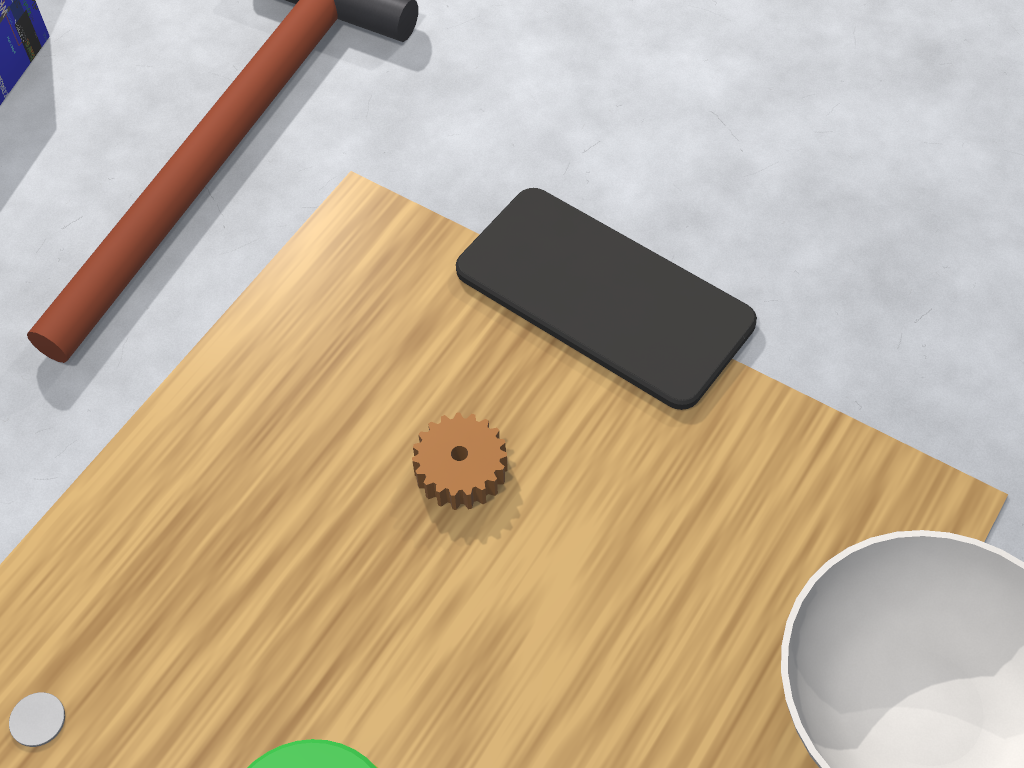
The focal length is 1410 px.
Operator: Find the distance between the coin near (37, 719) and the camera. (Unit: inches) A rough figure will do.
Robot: 26 in
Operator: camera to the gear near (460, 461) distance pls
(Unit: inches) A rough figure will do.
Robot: 28 in
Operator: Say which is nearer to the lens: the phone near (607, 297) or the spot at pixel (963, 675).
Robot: the spot at pixel (963, 675)
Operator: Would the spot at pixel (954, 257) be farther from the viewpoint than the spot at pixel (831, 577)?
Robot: yes
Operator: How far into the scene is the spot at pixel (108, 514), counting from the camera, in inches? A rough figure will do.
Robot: 28 in
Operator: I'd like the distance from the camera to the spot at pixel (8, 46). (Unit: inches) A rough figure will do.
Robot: 33 in
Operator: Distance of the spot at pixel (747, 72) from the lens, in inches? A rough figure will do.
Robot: 34 in
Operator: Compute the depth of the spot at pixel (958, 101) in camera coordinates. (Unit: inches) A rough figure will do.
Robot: 33 in
